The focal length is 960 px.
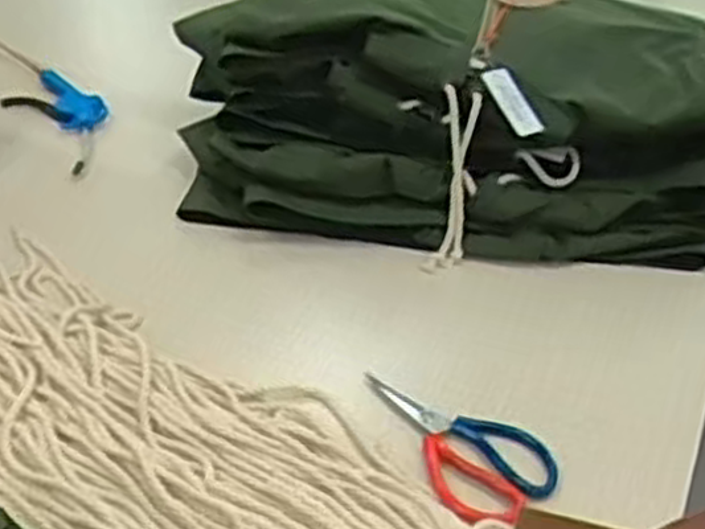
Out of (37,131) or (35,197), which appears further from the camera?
(37,131)

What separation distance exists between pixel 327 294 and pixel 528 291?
0.211m

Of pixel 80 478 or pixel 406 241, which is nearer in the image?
pixel 80 478

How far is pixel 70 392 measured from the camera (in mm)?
823

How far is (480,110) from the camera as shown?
100.0cm

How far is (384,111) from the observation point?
1.029 meters

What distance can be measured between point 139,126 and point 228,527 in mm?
649

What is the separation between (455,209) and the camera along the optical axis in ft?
3.332

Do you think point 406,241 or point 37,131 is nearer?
point 406,241

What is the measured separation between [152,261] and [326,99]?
25.2cm

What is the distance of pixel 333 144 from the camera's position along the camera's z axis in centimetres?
104.0

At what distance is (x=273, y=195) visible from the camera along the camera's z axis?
102.1 centimetres

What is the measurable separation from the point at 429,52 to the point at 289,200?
21.8cm

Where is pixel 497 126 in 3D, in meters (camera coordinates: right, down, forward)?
(0.155, -0.147, 1.015)

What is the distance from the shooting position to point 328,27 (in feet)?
3.343

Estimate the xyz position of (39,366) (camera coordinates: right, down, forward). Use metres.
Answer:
(-0.269, 0.088, 0.839)

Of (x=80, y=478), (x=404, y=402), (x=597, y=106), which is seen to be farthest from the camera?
(x=597, y=106)

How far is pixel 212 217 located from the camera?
1038 mm

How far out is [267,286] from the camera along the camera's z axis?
1.001m

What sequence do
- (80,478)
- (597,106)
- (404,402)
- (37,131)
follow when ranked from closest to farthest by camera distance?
1. (80,478)
2. (404,402)
3. (597,106)
4. (37,131)

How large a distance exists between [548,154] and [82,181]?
51.8 cm

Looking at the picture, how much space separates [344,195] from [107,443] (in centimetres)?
36.8

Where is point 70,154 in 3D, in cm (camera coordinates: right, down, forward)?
(-33.0, -13.0, 113.7)
